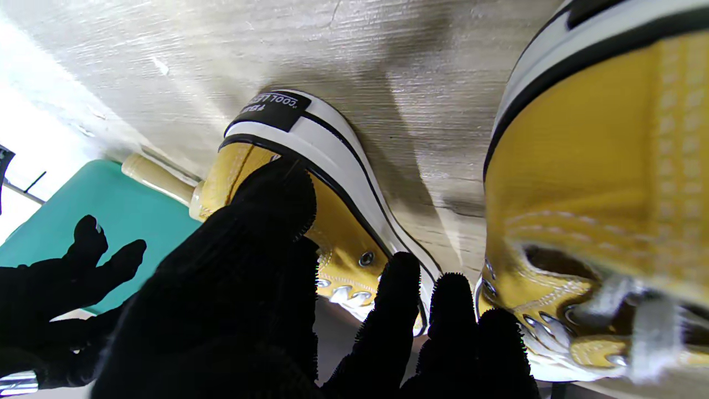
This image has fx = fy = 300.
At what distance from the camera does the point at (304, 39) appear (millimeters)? Its depth is about 103 millimeters.
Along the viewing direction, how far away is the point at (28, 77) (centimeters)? Roughly 23.7 centimeters from the viewpoint.
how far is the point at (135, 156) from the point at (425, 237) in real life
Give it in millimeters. About 261 millimeters, straight-line.
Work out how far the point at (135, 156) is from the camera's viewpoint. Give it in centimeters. It's roughly 27.1 centimeters from the lens.
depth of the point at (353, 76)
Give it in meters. Estimated at 0.108 meters.
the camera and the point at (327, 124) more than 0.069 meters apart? Yes
